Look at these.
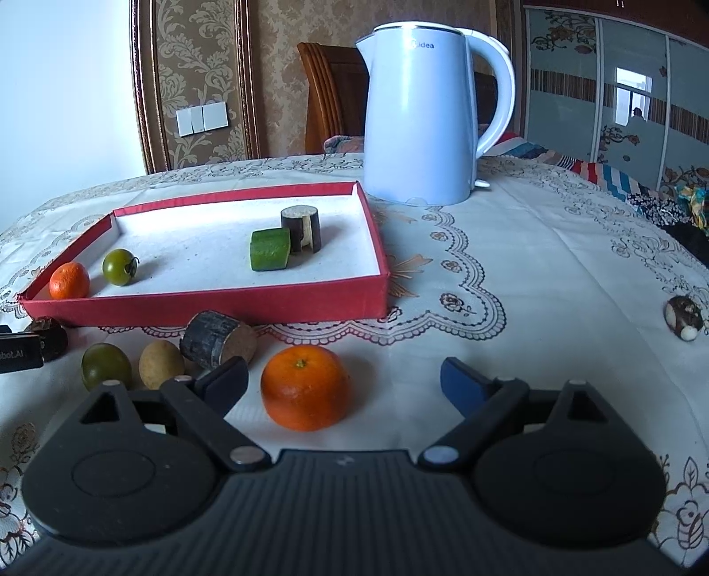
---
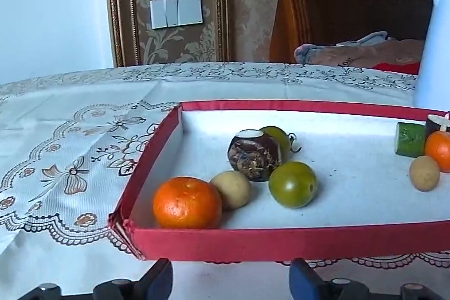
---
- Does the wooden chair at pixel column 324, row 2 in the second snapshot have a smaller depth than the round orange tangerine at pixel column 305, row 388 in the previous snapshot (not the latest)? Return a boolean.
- false
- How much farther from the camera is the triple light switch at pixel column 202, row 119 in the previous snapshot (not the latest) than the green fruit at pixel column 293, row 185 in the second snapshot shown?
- 70.5 centimetres
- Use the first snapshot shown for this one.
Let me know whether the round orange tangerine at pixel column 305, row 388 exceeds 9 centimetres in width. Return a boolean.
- false
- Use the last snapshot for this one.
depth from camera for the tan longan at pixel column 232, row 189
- 23.4 centimetres
